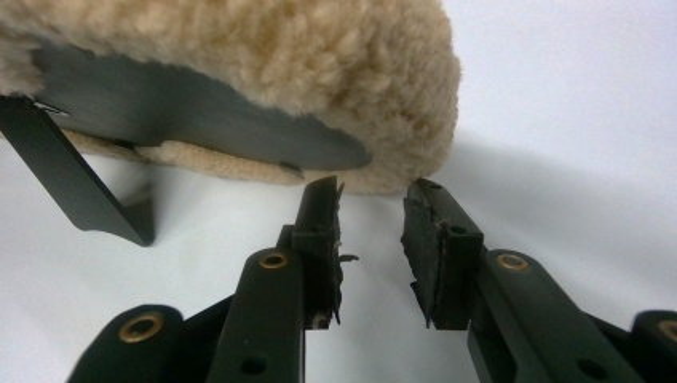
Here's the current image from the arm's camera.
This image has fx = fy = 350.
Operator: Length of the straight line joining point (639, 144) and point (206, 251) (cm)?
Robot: That's roughly 18.1 cm.
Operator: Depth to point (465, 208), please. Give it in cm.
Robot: Close to 13.6 cm.
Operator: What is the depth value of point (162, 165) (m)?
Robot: I'd say 0.185 m.
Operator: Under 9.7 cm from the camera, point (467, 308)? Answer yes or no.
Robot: Yes
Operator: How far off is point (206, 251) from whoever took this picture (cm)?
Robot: Maybe 15.5 cm.
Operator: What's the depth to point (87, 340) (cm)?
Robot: It's about 14.9 cm away.
